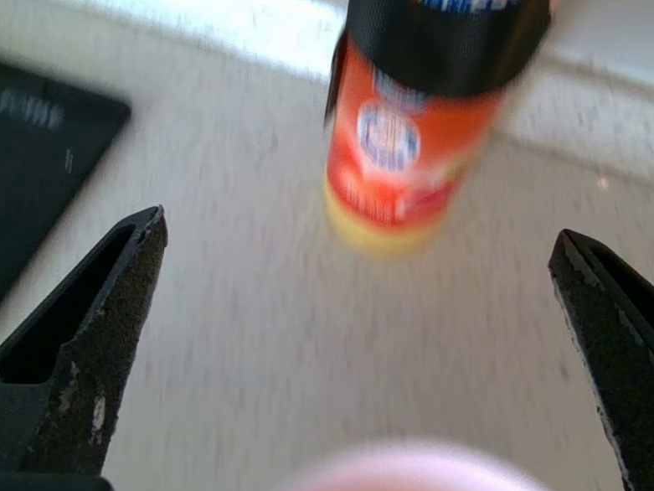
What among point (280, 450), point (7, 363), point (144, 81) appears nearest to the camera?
point (7, 363)

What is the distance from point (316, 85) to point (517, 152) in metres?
0.10

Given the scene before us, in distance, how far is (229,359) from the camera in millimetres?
191

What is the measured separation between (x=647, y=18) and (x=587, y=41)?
0.02 meters

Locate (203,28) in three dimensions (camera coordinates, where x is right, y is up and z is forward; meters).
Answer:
(-0.063, 0.110, 0.274)

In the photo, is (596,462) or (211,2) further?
(211,2)

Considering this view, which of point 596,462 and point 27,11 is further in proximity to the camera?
point 27,11

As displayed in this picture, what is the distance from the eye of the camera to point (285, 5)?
0.876ft

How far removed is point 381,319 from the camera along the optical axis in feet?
0.68

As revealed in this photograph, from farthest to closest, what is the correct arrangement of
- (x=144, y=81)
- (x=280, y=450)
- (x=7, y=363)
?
(x=144, y=81), (x=280, y=450), (x=7, y=363)

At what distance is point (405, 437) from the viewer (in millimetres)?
186

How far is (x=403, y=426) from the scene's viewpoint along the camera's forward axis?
7.41 inches

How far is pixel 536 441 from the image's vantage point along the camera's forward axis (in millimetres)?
194

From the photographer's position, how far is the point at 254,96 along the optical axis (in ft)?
0.85

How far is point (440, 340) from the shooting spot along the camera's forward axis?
208 millimetres

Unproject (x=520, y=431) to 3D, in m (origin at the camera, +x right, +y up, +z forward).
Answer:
(0.069, -0.066, 0.194)

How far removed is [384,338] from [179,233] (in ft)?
0.30

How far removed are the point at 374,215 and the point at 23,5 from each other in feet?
0.70

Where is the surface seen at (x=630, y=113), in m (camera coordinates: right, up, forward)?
(0.150, 0.065, 0.273)

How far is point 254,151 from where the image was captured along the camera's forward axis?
242 millimetres

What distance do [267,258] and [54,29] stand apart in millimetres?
166

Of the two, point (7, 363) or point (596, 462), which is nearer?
point (7, 363)

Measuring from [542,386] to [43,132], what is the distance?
0.23 meters
